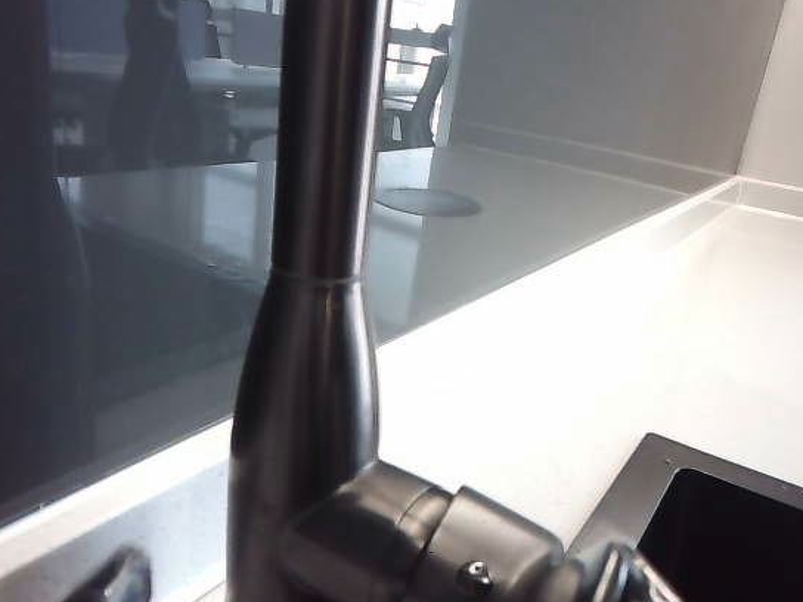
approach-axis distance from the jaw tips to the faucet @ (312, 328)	8 centimeters
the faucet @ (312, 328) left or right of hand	left
